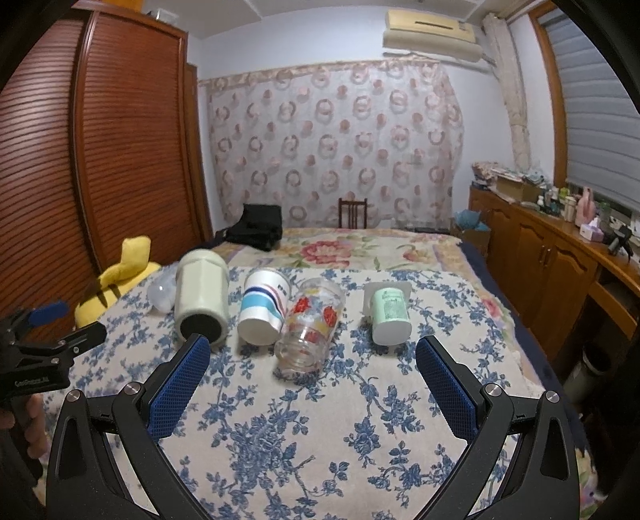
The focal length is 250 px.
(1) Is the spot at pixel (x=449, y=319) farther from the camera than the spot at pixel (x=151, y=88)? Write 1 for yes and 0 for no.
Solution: 0
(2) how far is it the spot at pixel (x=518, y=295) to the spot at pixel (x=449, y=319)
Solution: 1353 mm.
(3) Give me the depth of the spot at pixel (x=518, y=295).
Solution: 1123 mm.
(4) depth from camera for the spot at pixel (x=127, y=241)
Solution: 627 mm.
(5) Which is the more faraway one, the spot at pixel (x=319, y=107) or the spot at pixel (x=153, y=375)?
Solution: The spot at pixel (x=319, y=107).
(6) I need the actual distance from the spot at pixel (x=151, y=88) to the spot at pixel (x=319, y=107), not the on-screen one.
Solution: 1386 mm.
